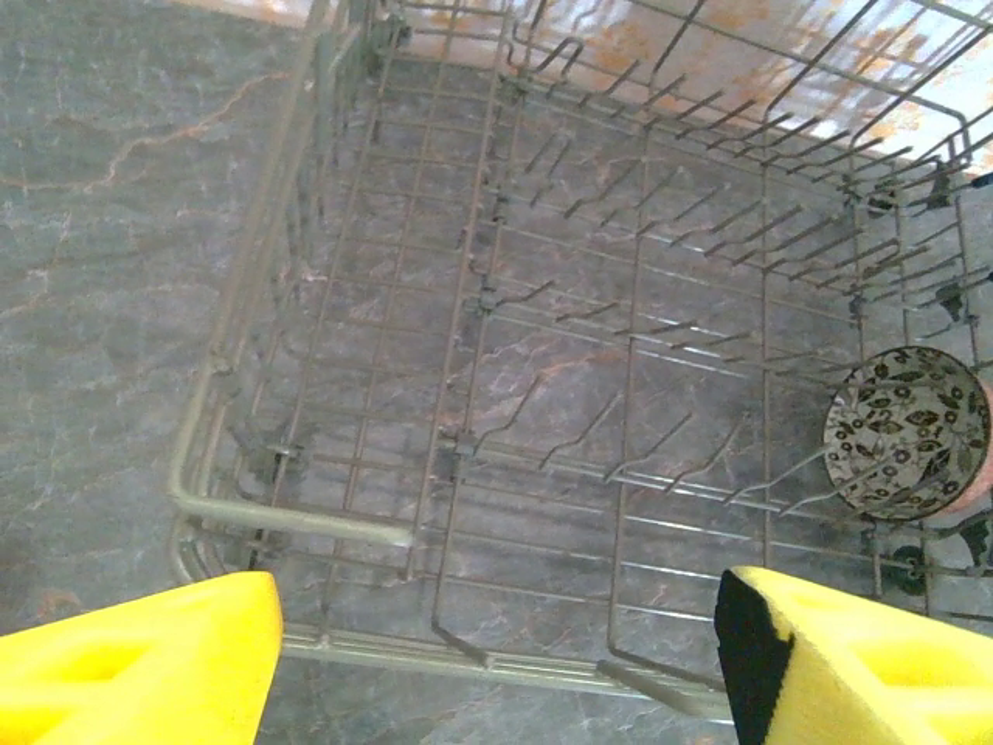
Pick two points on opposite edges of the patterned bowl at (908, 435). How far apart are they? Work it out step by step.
True span ≈ 11.8 cm
Opposite edges: (908, 346), (908, 519)
Span in the image = 519 - 346 = 173 px
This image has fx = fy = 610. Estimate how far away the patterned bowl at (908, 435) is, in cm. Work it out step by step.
Depth = focal length × true span / span in the image = 610 × 11.8 / 173 = 41.6 cm
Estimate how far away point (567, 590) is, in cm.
40.2
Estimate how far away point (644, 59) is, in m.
0.521
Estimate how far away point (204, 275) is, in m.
0.405
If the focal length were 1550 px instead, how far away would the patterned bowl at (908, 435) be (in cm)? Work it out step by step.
Depth = focal length × true span / span in the image = 1550 × 11.8 / 173 = 105.7 cm
